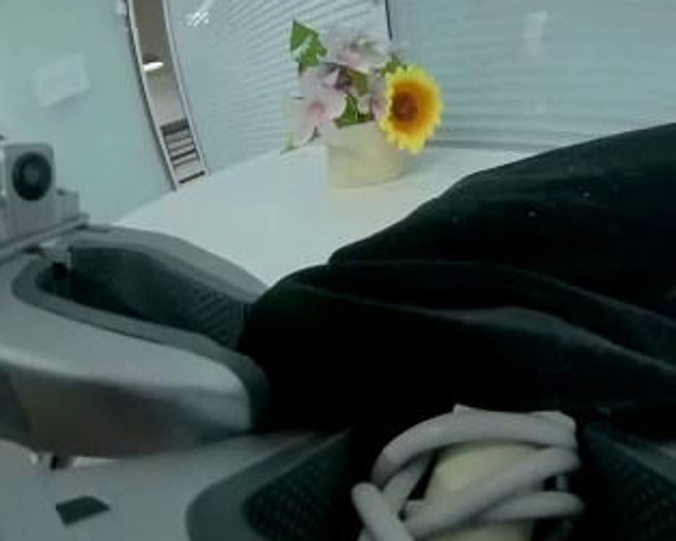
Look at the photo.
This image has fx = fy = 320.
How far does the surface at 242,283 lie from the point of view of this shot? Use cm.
Roughly 12.4 centimetres
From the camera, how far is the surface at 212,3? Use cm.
Roughly 85.6 centimetres
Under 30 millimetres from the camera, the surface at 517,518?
No
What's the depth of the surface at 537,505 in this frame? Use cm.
Roughly 6.0 centimetres
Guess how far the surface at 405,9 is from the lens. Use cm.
Roughly 44.9 centimetres
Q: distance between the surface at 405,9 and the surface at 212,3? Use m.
Roughly 0.742 metres
